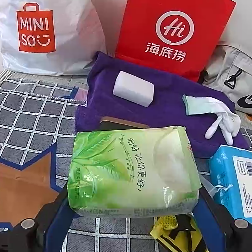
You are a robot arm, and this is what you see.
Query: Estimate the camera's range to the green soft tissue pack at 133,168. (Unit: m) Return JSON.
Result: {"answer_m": 0.108}
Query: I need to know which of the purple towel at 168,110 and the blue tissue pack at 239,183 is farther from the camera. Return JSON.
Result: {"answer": "purple towel"}
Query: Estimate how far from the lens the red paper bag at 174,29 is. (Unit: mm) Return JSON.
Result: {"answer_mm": 368}
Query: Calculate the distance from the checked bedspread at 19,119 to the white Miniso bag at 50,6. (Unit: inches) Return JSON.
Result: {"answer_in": 8.2}
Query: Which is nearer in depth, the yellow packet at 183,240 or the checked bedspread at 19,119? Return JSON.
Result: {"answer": "yellow packet"}
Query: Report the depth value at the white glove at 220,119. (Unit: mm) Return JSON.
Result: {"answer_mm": 398}
